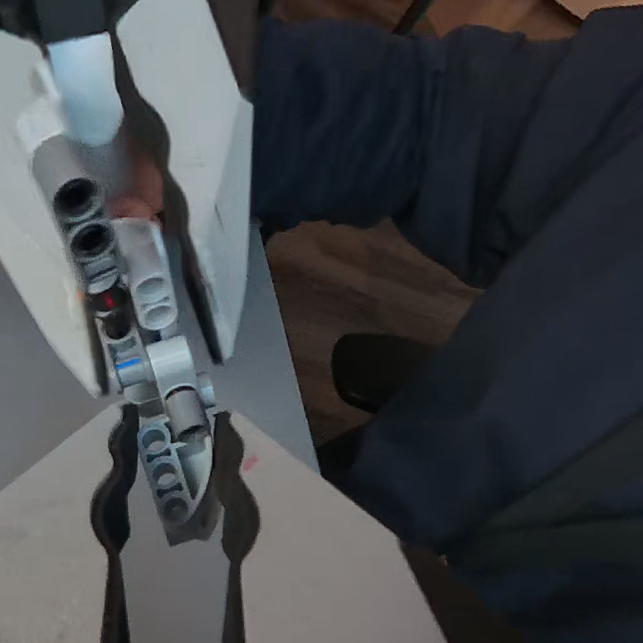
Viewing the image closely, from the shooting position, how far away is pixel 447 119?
41.4cm

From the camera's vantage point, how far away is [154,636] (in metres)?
0.19

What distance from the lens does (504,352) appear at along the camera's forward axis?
0.32 metres

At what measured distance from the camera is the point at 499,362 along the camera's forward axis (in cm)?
31.9

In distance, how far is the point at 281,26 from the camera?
1.249ft

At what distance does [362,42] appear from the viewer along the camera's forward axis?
1.311 feet

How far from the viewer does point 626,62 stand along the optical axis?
15.00 inches

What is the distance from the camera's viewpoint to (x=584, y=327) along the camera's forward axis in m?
0.30

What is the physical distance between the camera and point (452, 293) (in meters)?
2.36
